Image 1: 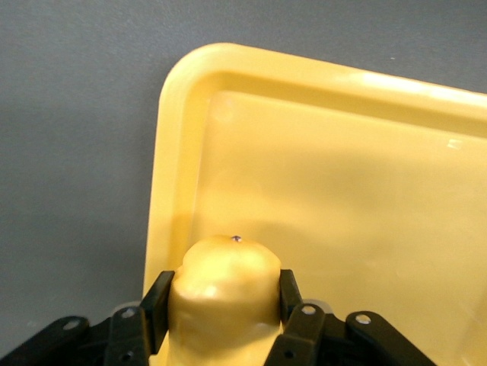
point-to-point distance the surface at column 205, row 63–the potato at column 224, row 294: 0.123 metres.
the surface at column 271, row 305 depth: 0.141 metres.
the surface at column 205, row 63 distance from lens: 0.165 metres.
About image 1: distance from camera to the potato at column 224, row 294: 0.135 metres.
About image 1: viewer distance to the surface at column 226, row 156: 0.199 metres.
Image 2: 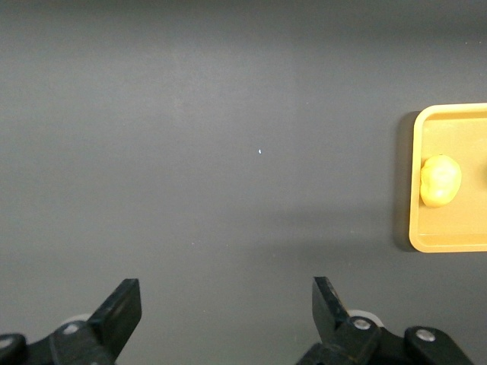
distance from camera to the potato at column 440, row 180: 0.493 metres.
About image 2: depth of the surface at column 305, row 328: 0.595 metres.
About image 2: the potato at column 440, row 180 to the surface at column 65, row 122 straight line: 0.676 metres.
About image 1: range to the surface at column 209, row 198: 0.206 metres.
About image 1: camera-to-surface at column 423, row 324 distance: 0.240 metres.
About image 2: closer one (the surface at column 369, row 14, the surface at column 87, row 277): The surface at column 369, row 14.
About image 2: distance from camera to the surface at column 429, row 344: 0.092 metres.
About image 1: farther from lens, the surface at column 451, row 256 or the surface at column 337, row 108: The surface at column 451, row 256.
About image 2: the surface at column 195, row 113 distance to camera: 0.538 metres.
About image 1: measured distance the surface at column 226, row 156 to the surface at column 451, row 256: 0.186 metres.
